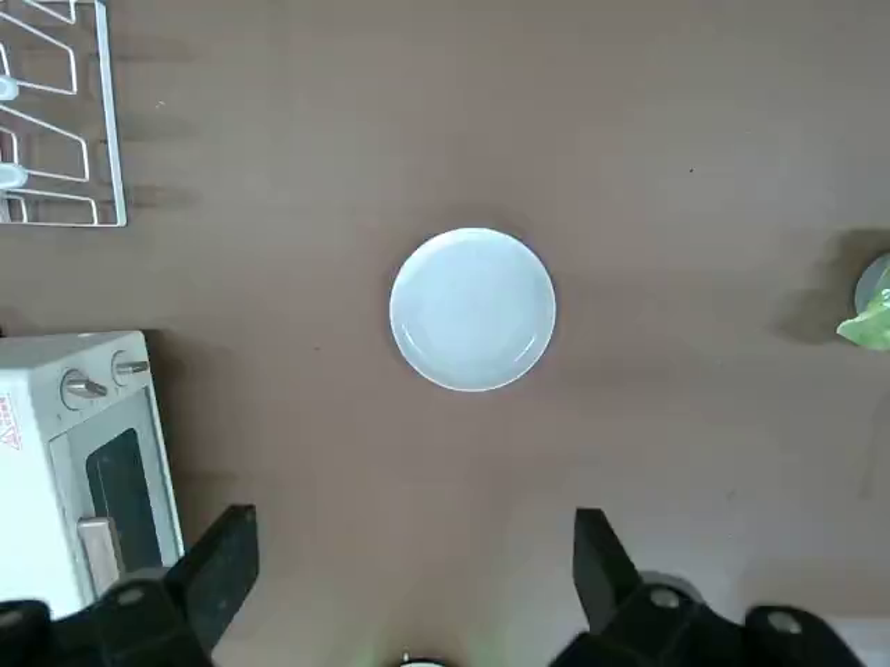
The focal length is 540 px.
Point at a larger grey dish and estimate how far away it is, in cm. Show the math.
Location: (474, 307)
Edge pixels: (388, 309), (555, 309)
Size in pixels = 555 − 388 = 167 px
Physical size ≈ 18.6 cm
Distance from the camera = focal length × physical size ÷ size in pixels = 540 × 18.6 ÷ 167 = 60.1 cm
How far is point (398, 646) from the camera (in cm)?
71.6
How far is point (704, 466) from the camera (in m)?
0.66
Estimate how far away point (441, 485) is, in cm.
66.6
